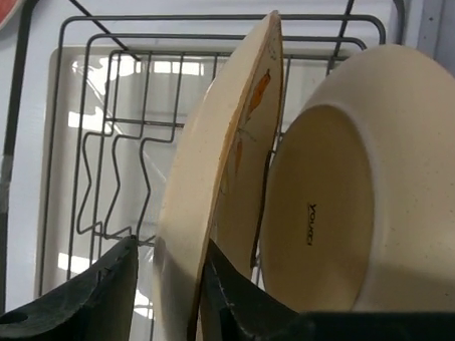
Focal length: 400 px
how far is the dish rack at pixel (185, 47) in front of gripper along the direction its pointing
Report lengths in m. Leave out the unit.

0.244

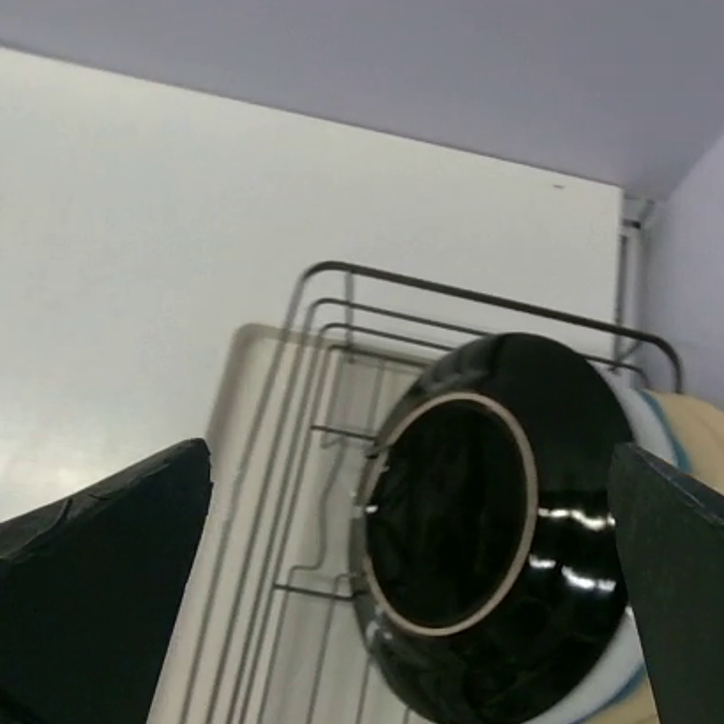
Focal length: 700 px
how far is the dark glossy plate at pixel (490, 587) in front of gripper along the direction its pointing
Report lengths in m. Leave out the unit.

0.058

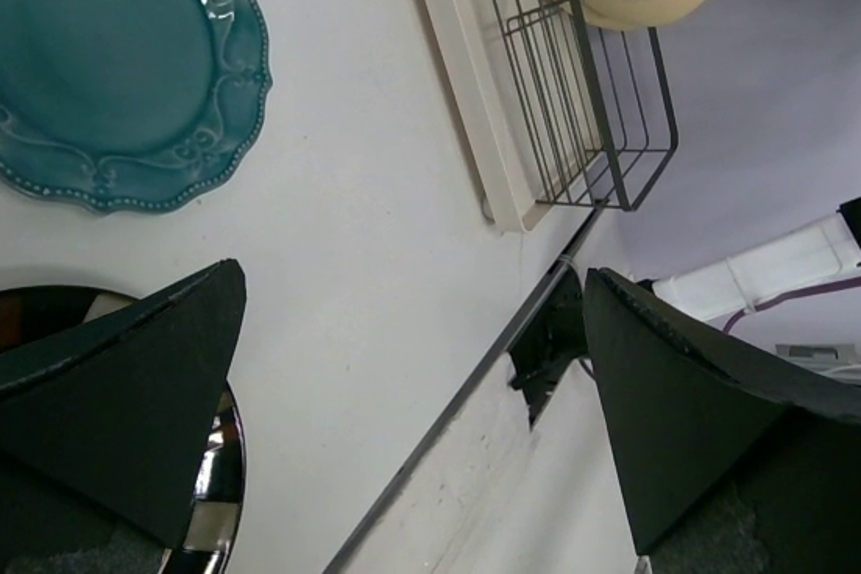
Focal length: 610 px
how far is the teal plate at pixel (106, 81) in front of gripper along the direction its pointing
Report lengths in m. Leave out the unit.

0.185

